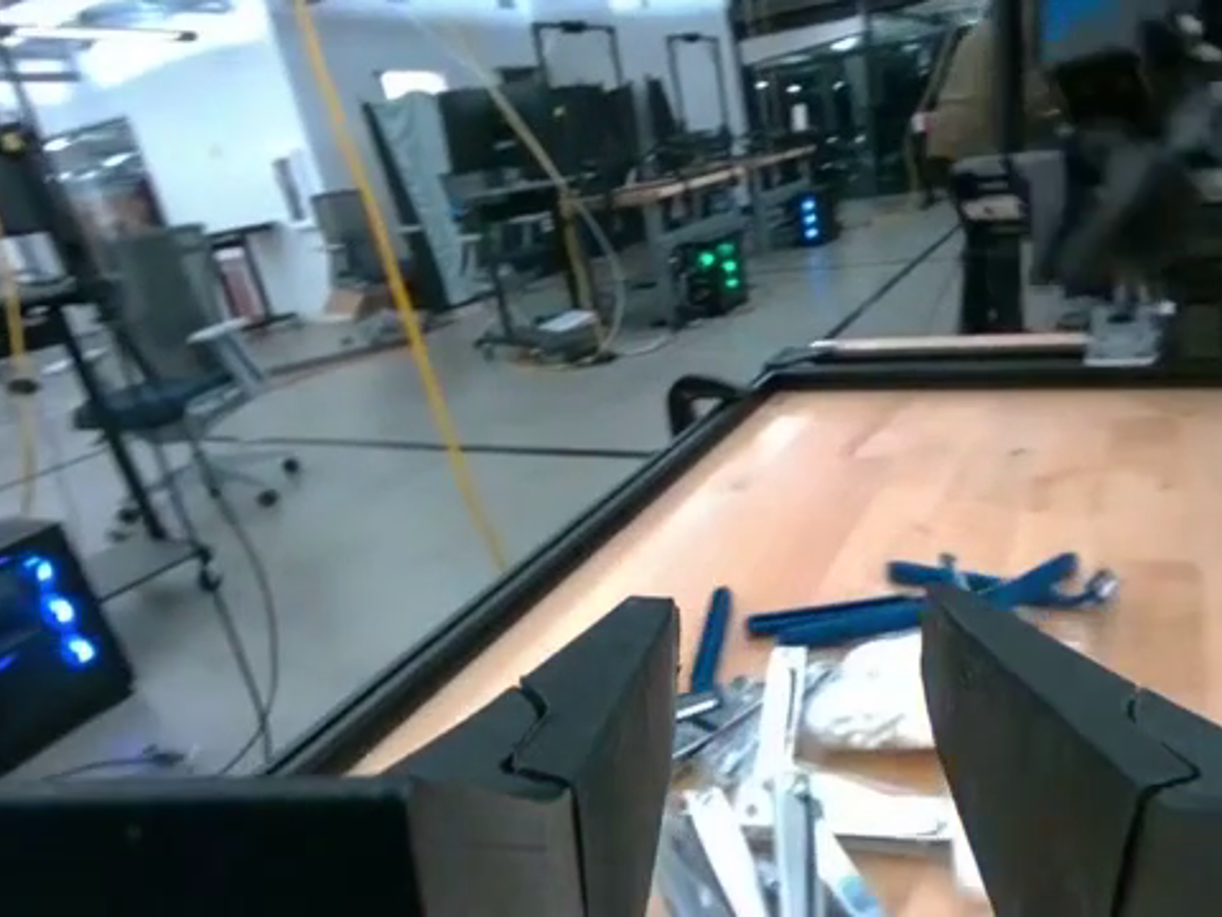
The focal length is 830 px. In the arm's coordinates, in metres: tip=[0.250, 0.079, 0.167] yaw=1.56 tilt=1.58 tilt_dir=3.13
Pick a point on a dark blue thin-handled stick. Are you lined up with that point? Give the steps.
Dark blue thin-handled stick: at (709, 650)
Where the gripper would land if lowered vertically: below the picture
Gap right in the picture: about -0.042 m
Gap up in the picture: about 0.255 m
Picture right, in the arm's axes = (cos(yaw), sin(yaw)) = (cos(1.56), sin(1.56)) = (0.011, 1.000)
Picture up, in the arm's axes = (-sin(yaw), cos(yaw)) = (-1.000, 0.011)
Move = gap right * picture right + gap up * picture up = -0.042 * (0.011, 1.000) + 0.255 * (-1.000, 0.011) = (-0.255, -0.039) m
Goal = tip + move = (0.250, 0.079) + (-0.255, -0.039) = (-0.005, 0.040) m
Distance to move = sqrt((-0.255)^2 + (-0.039)^2) = 0.258 m
Lined up (within 0.02 m)? 0.258 >= 0.02, so no
